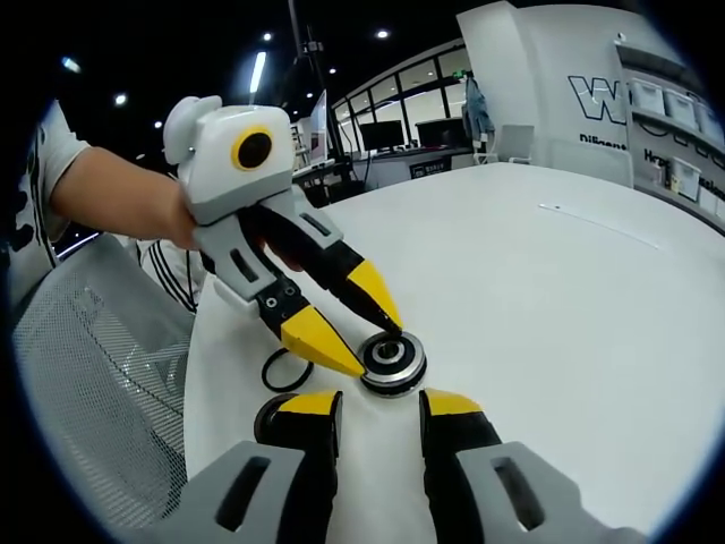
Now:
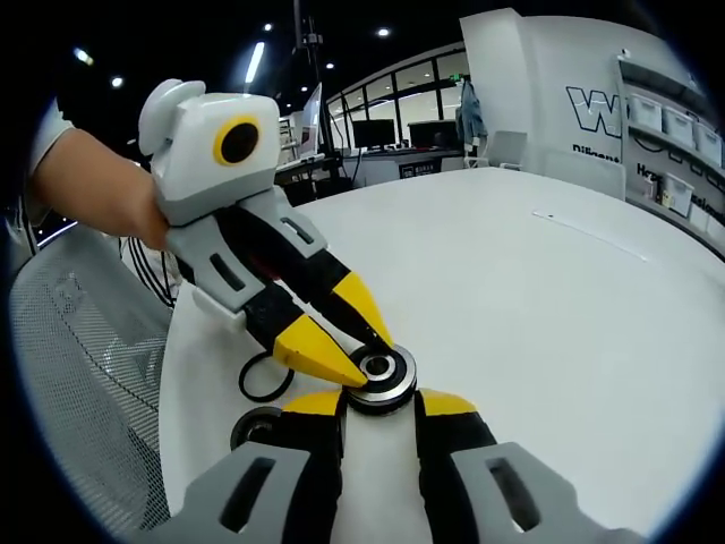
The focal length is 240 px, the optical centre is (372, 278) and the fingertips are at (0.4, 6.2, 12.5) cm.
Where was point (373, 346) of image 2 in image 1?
[385, 328]
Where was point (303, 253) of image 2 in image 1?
[320, 244]
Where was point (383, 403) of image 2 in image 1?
[394, 384]
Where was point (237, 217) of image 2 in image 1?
[258, 214]
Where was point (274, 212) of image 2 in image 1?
[293, 209]
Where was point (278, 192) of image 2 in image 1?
[296, 190]
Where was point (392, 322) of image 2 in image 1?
[403, 307]
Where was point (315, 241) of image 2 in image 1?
[332, 234]
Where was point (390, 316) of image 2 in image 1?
[401, 306]
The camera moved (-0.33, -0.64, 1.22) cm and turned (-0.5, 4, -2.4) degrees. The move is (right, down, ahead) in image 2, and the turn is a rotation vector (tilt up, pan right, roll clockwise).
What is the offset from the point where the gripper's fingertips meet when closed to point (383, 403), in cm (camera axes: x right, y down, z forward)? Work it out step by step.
In image 1: (394, 384)
Lens distortion: too large to triangulate
Estimated depth ≈ 11.1 cm
Right of the camera ≈ 0.6 cm
Down from the camera ≈ 6.4 cm
Offset = (right, down, depth) - fingertips = (0.6, 6.4, 11.1) - (0.4, 6.2, 12.5) = (0.2, 0.2, -1.4) cm
Would closing now pinch that exact spot? yes
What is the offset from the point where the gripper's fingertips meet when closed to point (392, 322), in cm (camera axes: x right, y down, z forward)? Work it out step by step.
In image 1: (403, 307)
Lens distortion: too large to triangulate
Estimated depth ≈ 18.1 cm
Right of the camera = (x - centre x) · depth / focal length = (392 - 372) · 18.1 / 240 = 1.5 cm
Down from the camera = (y - centre y) · depth / focal length = (322 - 278) · 18.1 / 240 = 3.3 cm
Offset = (right, down, depth) - fingertips = (1.5, 3.3, 18.1) - (0.4, 6.2, 12.5) = (1.1, -2.9, 5.6) cm
Would closing now pinch that exact spot? no
